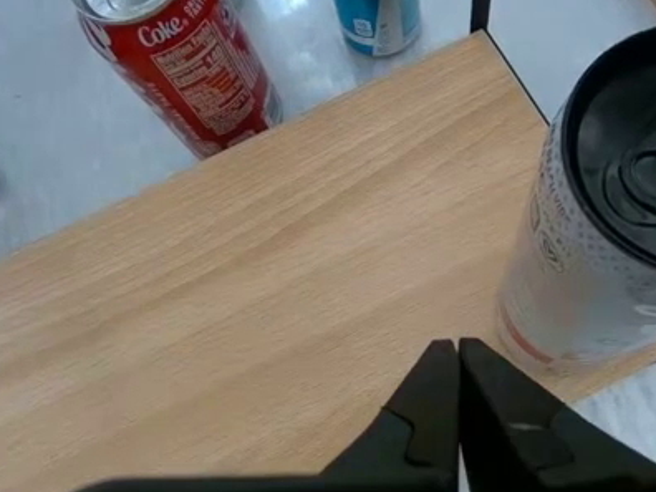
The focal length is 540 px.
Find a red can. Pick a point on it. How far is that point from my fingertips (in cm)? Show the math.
Where the fingertips would meet: at (455, 375), depth ≈ 10.9 cm
Red can: at (163, 28), depth ≈ 22.3 cm
Forward = object depth - fingertip depth = 22.3 - 10.9 = 11.4 cm
Right of the fingertips ≈ -11.1 cm
Down from the fingertips ≈ -12.5 cm
Distance = sqrt(forward^2 + right^2 + down^2) = sqrt(11.4^2 + (-11.1)^2 + (-12.5)^2) = 20.2 cm
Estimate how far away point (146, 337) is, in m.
0.265
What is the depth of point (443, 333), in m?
0.254
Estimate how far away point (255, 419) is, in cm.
25.1
